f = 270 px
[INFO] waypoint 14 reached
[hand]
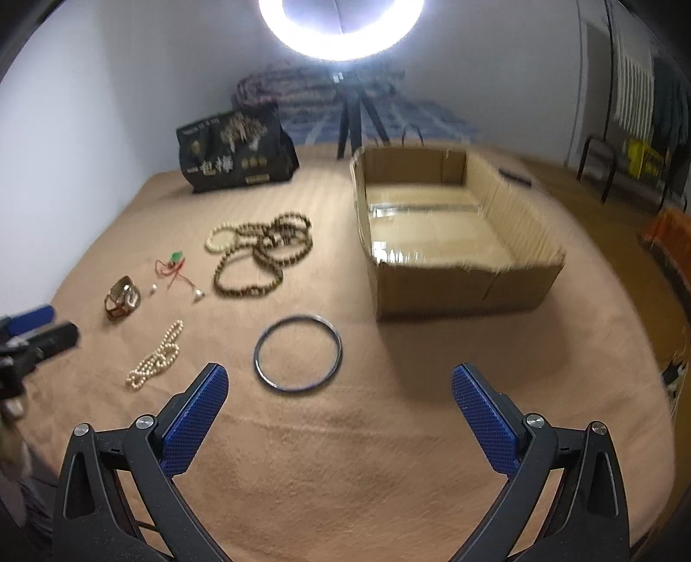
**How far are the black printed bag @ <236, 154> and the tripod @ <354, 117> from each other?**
0.22 m

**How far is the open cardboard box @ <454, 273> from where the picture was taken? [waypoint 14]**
0.16 m

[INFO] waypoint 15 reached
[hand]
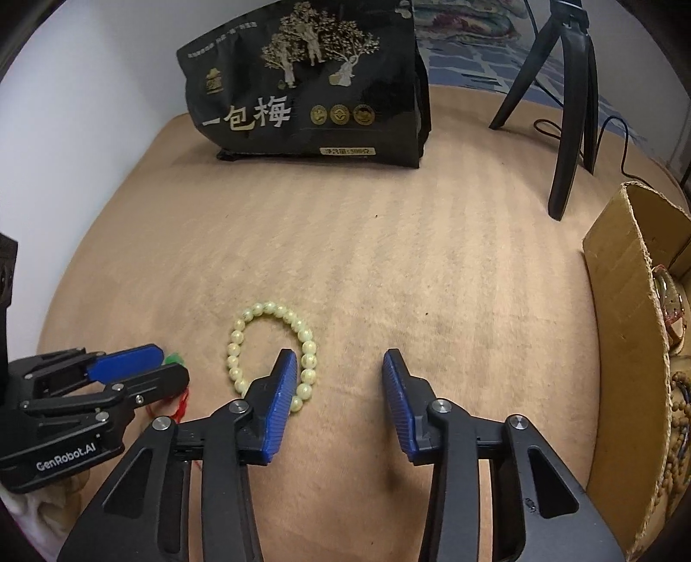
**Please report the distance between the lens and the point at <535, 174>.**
0.17 m

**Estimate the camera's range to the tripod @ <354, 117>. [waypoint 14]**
0.36 m

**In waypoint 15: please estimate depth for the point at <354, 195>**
0.18 m

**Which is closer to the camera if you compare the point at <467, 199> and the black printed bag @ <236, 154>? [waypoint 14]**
the point at <467, 199>

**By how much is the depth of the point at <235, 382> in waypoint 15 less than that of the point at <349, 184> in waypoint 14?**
0.27 m

